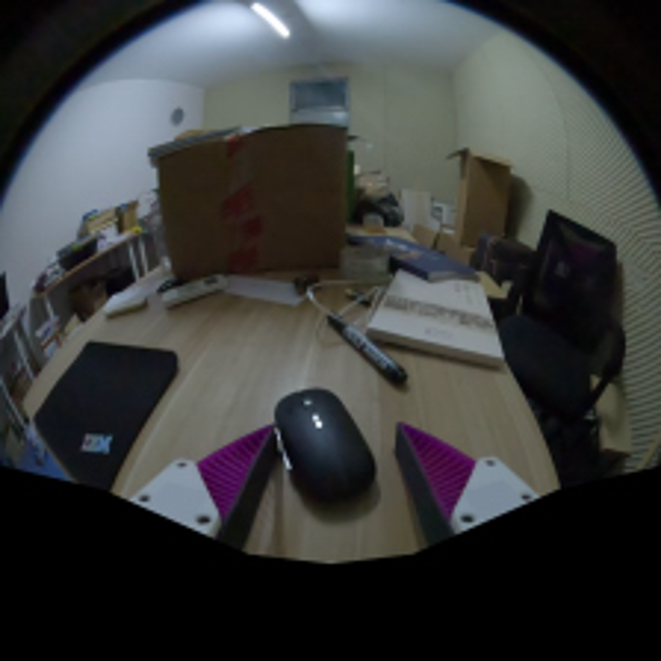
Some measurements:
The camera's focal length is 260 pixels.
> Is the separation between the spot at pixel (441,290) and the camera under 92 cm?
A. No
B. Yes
B
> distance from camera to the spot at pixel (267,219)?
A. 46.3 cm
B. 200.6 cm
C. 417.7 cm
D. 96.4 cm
A
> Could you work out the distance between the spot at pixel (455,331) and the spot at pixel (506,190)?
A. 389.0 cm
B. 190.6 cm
B
